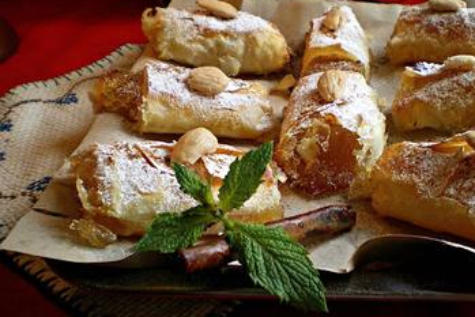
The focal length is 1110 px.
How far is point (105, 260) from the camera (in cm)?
43.5
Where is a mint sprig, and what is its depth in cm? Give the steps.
Position in the image: (242, 238)
Opposite edges: (174, 174), (327, 308)
Span in the image = √((327 − 174)² + (308 − 174)²) = 203 px
Physical span ≈ 7.8 cm
Depth = focal length × physical span / span in the image = 1110 × 7.8 / 203 = 42.7 cm
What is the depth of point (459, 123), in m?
0.54
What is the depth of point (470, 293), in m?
0.43
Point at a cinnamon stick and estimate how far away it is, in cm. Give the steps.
Position in the image: (290, 225)
Opposite edges: (181, 260), (355, 212)
Span in the image = √((355 − 181)² + (260 − 212)²) = 180 px
Physical span ≈ 7.4 cm
Depth = focal length × physical span / span in the image = 1110 × 7.4 / 180 = 45.6 cm
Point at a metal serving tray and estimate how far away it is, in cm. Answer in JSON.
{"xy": [362, 282], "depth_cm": 43.2}
